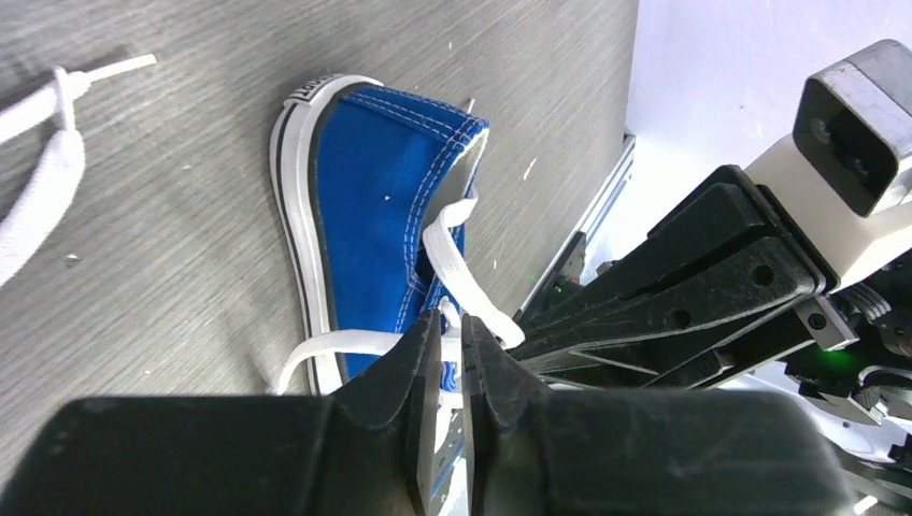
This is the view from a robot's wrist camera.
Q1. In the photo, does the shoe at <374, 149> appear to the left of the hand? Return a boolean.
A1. true

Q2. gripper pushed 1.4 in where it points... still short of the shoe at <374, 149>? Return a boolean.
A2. true

